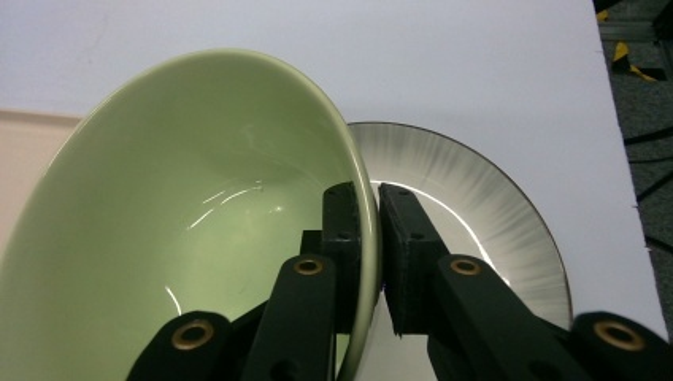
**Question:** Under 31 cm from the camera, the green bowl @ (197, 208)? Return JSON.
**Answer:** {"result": true}

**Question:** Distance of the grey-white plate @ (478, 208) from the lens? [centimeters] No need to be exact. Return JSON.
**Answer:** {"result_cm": 19}

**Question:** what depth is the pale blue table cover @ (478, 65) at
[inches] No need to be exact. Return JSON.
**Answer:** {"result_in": 10}

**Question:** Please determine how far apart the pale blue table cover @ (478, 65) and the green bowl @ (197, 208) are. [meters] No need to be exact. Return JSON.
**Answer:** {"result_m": 0.21}

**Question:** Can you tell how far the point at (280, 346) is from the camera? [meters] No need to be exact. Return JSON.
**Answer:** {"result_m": 0.05}

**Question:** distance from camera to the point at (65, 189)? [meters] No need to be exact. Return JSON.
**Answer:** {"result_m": 0.13}

